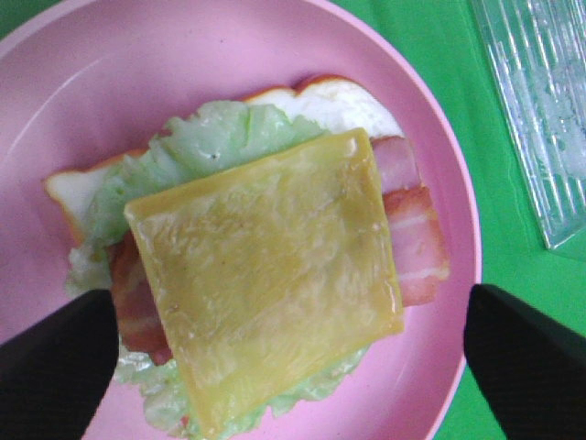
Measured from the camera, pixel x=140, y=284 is 138mm away.
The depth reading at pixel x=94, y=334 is 106mm.
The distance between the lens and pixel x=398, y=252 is 185mm.
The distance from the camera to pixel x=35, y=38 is 130mm.
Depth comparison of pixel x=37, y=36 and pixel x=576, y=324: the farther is pixel x=576, y=324.
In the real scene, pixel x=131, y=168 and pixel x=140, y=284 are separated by 37mm, point to point.
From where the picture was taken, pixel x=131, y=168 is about 144mm away.
